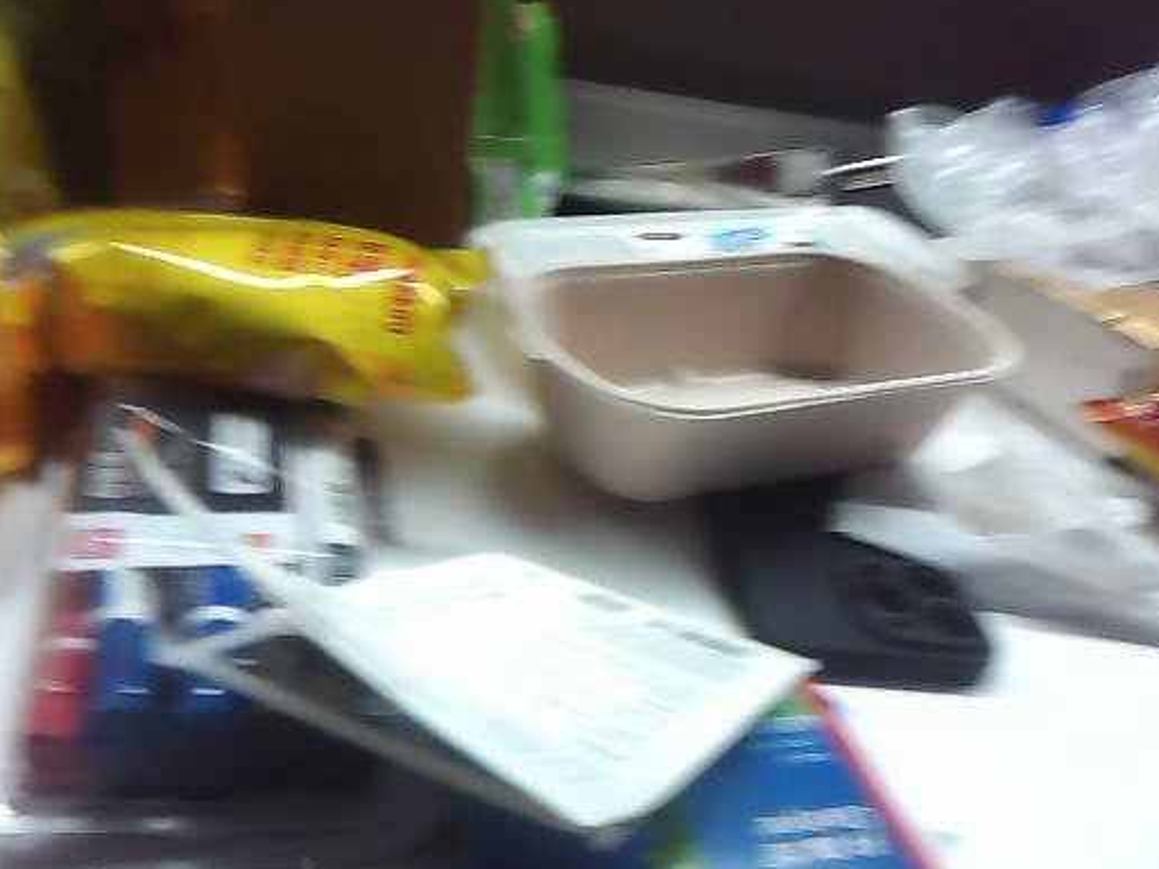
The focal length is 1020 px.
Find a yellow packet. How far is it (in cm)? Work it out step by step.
Pixel: (288, 306)
Endpoints: (12, 275), (447, 325)
Size in the image = sqrt((447 - 12)^2 + (325 - 275)^2) = 438 px
Actual size ≈ 13.7 cm
Depth = focal length * actual size / size in the image = 1020 * 13.7 / 438 = 31.9 cm
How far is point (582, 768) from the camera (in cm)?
19.1
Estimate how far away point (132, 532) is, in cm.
27.5
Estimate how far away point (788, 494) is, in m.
0.374
